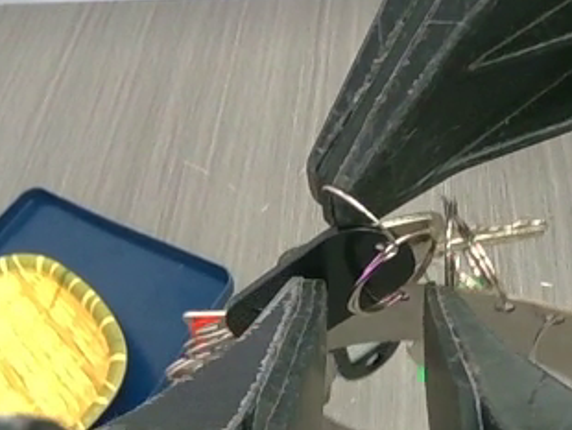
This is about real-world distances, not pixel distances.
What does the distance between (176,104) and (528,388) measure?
0.64 meters

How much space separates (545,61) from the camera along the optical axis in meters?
0.15

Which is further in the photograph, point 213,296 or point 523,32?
point 213,296

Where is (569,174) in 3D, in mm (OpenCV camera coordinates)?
(230, -33, 564)

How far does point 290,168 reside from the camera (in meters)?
0.62

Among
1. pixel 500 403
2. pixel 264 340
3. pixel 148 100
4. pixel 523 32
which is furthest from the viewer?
pixel 148 100

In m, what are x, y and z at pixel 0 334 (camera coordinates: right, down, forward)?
(-0.206, 0.088, 0.561)

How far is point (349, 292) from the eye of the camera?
0.14 m

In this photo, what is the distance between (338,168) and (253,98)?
558mm

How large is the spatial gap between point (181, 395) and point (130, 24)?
0.74 metres

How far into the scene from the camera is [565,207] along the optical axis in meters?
0.55

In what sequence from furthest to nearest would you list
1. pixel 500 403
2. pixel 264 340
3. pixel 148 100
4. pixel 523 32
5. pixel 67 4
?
pixel 67 4, pixel 148 100, pixel 523 32, pixel 264 340, pixel 500 403

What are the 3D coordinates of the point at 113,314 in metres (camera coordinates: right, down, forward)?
(-0.128, 0.075, 0.569)

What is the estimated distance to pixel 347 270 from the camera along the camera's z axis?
5.60 inches

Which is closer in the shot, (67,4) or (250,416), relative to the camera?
(250,416)

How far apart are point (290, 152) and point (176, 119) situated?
0.391 feet

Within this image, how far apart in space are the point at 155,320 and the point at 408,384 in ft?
0.64

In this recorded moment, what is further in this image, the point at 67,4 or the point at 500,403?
the point at 67,4

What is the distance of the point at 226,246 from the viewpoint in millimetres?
588

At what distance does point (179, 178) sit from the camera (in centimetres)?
64.0

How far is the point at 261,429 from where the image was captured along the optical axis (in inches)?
3.12

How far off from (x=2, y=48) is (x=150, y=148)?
240mm

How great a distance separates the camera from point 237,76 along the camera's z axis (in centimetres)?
70.4
